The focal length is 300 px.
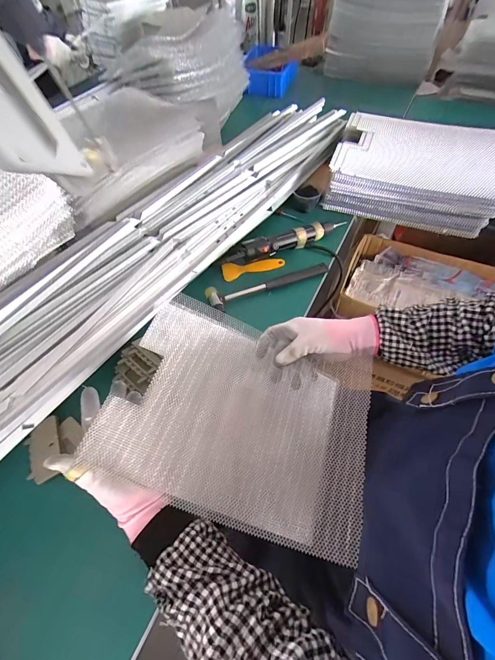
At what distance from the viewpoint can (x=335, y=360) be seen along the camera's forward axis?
1.540 ft

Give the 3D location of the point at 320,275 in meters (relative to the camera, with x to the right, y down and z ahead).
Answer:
(0.149, -0.110, 0.611)

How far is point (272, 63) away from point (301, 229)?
65.9 cm

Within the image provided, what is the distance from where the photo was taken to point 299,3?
1.559 metres

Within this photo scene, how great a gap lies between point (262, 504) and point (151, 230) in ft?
1.584

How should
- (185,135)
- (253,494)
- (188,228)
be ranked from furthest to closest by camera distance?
(185,135) > (188,228) > (253,494)

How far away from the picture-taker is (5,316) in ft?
1.520

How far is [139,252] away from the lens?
1.764 feet

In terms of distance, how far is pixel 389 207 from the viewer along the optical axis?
2.130 feet

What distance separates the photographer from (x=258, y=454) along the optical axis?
16.81 inches

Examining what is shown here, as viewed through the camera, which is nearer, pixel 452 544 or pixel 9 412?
pixel 452 544

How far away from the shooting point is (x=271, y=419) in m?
0.449

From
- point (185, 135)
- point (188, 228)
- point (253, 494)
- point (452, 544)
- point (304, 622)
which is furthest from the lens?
point (185, 135)

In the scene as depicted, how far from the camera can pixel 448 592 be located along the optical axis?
6.98 inches

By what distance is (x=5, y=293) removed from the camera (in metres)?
0.476

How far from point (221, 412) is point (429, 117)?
103.0 cm

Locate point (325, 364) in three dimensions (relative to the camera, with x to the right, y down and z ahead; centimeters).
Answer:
(12.2, 5.4, 47.2)

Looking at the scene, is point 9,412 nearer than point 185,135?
Yes

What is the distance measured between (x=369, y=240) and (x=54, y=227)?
0.731m

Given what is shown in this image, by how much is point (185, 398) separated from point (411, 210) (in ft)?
1.954

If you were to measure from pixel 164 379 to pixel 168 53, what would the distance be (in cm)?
78.7

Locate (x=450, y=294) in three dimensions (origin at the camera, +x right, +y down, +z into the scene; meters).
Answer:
(0.522, -0.091, 0.775)

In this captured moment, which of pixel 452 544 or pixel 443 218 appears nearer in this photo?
pixel 452 544
